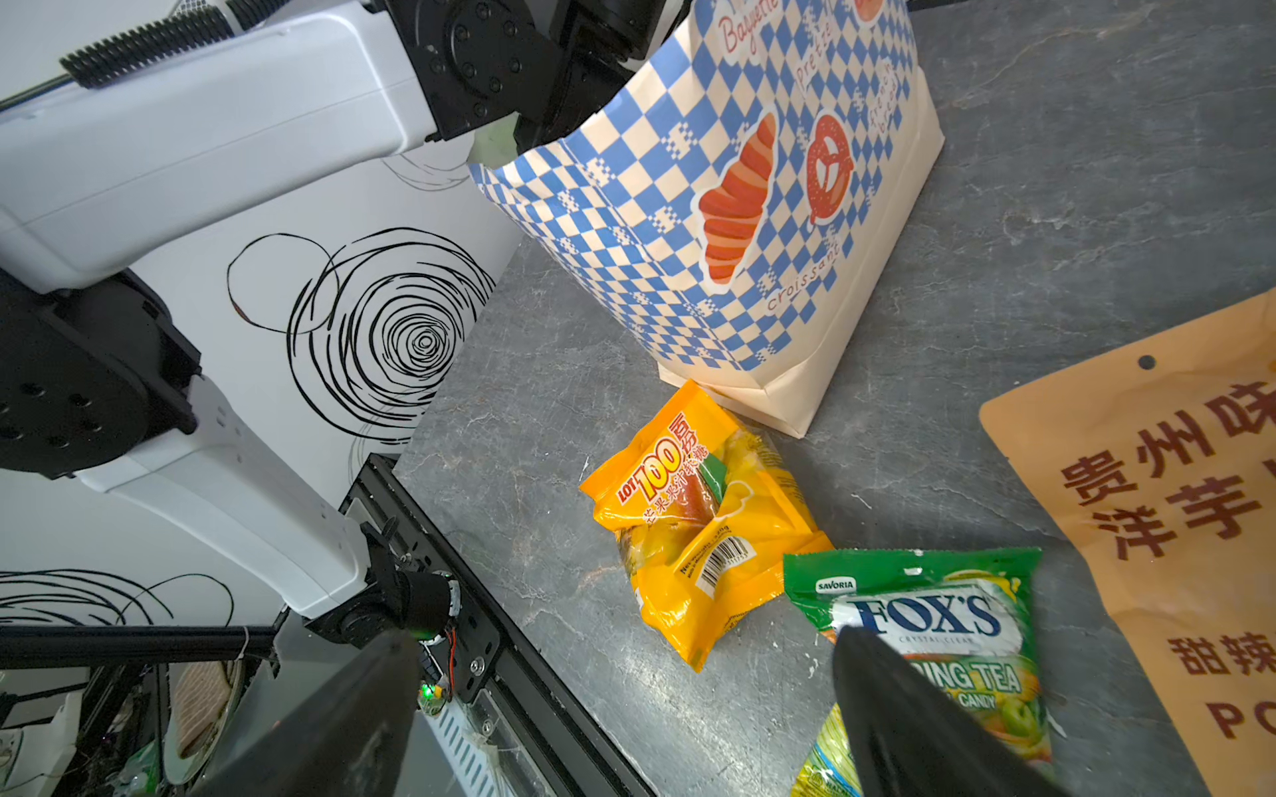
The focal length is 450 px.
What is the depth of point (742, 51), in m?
0.190
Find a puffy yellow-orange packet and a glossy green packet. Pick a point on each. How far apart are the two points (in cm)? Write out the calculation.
Puffy yellow-orange packet: at (698, 499), depth: about 32.3 cm
Glossy green packet: at (946, 604), depth: about 24.4 cm
Gap across the image: about 12.9 cm
Depth gap = 32.3 - 24.4 = 7.9 cm
Straight-line distance = sqrt(gap across the image^2 + depth gap^2) = sqrt(12.9^2 + 7.9^2) = 15.1 cm
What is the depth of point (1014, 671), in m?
0.225
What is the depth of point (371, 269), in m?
0.632
